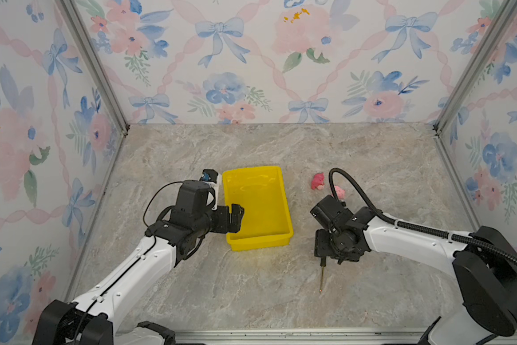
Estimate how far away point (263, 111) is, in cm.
121.1
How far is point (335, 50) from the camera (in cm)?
102.6
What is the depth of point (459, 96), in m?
1.106
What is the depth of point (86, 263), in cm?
91.5
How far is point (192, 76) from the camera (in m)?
1.100
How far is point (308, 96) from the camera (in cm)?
116.8
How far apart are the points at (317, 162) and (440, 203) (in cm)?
39.6
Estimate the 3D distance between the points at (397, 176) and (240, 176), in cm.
51.5
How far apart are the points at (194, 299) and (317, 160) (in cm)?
58.1
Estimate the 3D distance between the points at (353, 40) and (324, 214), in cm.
56.3
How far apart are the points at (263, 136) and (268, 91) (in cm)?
16.2
